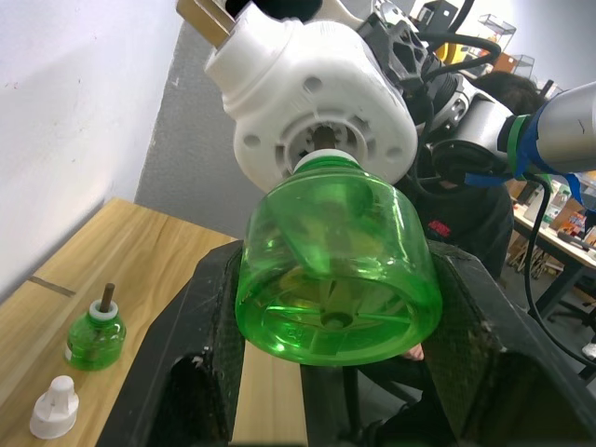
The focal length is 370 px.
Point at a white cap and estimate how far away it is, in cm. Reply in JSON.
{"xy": [51, 406], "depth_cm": 23.8}
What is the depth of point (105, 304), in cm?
28.8
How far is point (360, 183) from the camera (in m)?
0.081
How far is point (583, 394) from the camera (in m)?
0.055
